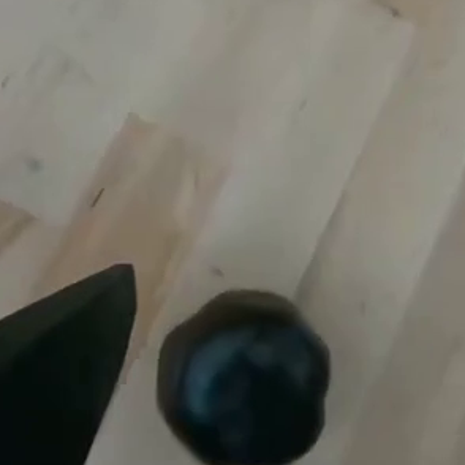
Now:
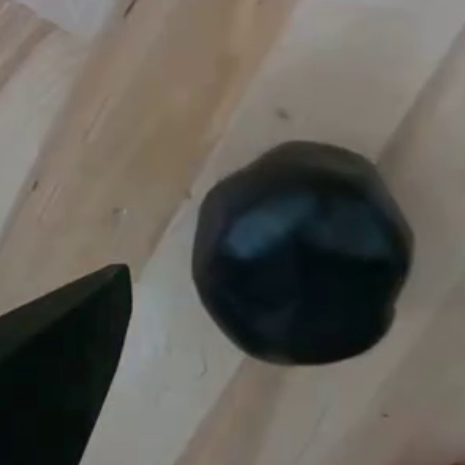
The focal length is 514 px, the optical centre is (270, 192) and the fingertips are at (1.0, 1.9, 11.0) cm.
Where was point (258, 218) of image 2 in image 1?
[212, 348]
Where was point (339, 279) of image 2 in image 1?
[280, 388]
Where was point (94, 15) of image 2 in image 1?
[66, 208]
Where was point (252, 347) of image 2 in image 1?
[213, 460]
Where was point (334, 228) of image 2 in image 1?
[272, 348]
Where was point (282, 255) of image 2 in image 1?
[234, 374]
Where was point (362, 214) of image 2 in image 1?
[291, 337]
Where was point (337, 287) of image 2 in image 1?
[279, 394]
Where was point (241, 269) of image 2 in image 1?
[201, 391]
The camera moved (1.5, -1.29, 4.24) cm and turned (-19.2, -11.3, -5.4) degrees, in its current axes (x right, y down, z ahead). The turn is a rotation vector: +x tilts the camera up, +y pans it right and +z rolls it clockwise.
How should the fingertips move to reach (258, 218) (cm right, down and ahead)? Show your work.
Match in image 1: (212, 348)
Lens distortion: small
With the camera's turn undone = (212, 348) rotated by (19.2, 11.3, 5.4) degrees = (309, 170)
Disparity in x = 309 − 258 = 51 px
Pixels from centre = 309 − 270 = 39 px
Depth = (focal length × move right − pixels from centre × move ahead) / disparity = (514 × 1.5 − 39 × 4.24) / 51 = (771 − 165.36) / 51 = 605.64 / 51 = 11.9 cm
Right of the camera = (x − centre x) × depth / focal length = (258 − 270) × 11.9 / 514 = -0.3 cm
Down from the camera = (y − centre y) × depth / focal length = (218 − 192) × 11.9 / 514 = 0.6 cm
Offset = (right, down, depth) − fingertips = (-0.3, 0.6, 11.9) − (1.0, 1.9, 11.0) = (-1.3, -1.3, 0.9) cm
Would closing now pinch that exact spot? maybe
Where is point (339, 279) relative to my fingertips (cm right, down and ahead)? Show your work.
Match in image 1: (280, 388)
Lens distortion: small
With the camera's turn undone = (280, 388) rotated by (19.2, 11.3, 5.4) degrees = (370, 213)
Disparity in y = 213 − 279 = -66 px
Pixels from centre = 213 − 192 = 21 px
Depth = (focal length × move down − pixels from centre × move ahead) / disparity = (514 × (-1.29) − 21 × 4.24) / (-66) = (-663.06 − 89.04) / (-66) = -752.1 / (-66) = 11.4 cm
Right of the camera = (x − centre x) × depth / focal length = (339 − 270) × 11.4 / 514 = 1.5 cm
Down from the camera = (y − centre y) × depth / focal length = (279 − 192) × 11.4 / 514 = 1.9 cm
Offset = (right, down, depth) − fingertips = (1.5, 1.9, 11.4) − (1.0, 1.9, 11.0) = (0.5, 0.0, 0.4) cm
Would closing now pinch that exact spot? yes
